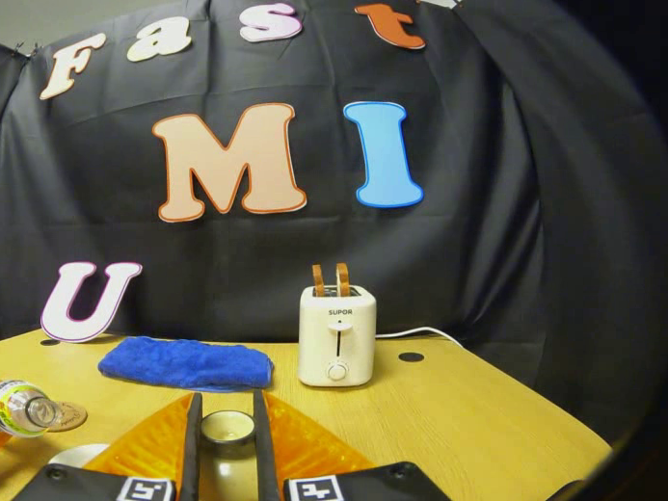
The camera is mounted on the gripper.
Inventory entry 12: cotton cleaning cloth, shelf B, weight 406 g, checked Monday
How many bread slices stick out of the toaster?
two
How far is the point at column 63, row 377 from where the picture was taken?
36.8 cm
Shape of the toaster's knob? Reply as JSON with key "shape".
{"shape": "round"}
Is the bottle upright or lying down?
lying down
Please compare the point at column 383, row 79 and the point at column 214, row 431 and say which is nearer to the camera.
the point at column 214, row 431
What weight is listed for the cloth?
406 g
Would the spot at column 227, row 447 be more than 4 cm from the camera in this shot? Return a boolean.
true
